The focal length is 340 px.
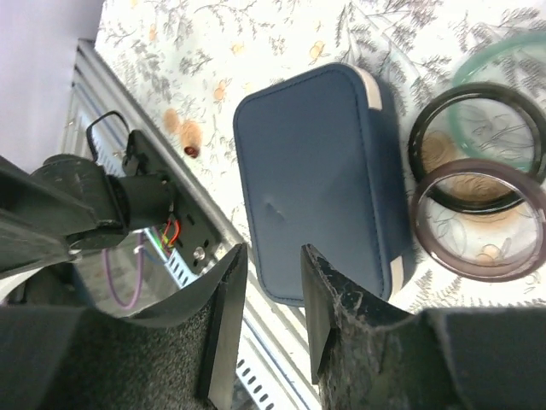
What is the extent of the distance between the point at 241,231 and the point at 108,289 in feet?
1.191

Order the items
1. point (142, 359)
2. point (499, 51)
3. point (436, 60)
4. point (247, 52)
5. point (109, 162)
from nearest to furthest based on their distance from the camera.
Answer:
point (142, 359) → point (499, 51) → point (436, 60) → point (247, 52) → point (109, 162)

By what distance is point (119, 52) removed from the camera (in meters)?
0.445

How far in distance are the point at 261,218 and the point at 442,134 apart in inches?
5.31

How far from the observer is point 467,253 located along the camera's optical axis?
21.5 centimetres

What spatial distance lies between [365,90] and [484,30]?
0.256 feet

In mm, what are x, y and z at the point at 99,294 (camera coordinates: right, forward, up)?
(-324, 608, -157)

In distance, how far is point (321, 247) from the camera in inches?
8.71

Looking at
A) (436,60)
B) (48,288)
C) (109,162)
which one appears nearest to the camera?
(436,60)

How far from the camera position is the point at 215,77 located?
33.6 cm

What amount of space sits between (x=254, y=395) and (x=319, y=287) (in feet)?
1.094

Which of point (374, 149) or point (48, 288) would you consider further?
point (48, 288)

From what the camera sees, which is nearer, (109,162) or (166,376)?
(166,376)

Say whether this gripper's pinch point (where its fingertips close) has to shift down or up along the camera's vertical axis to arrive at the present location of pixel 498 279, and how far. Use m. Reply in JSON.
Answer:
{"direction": "down", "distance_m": 0.023}

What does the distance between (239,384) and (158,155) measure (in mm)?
287

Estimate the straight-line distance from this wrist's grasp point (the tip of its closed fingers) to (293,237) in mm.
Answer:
86

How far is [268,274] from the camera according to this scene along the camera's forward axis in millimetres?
255

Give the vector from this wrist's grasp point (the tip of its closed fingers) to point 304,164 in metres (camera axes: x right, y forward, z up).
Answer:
(0.019, 0.071, 0.048)

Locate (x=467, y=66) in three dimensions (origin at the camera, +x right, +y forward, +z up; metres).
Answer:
(0.116, 0.199, 0.086)

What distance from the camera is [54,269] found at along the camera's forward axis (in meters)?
0.648

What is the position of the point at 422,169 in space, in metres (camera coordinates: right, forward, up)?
(0.097, 0.219, 0.026)

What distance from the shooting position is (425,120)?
0.207 metres

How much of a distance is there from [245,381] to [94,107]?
1.468 feet

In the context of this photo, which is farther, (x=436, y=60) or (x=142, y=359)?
(x=436, y=60)

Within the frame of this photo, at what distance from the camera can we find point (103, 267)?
0.579 m

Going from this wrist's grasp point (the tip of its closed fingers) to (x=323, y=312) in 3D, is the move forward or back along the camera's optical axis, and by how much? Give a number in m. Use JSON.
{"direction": "back", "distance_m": 0.069}

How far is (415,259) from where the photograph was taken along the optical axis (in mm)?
235
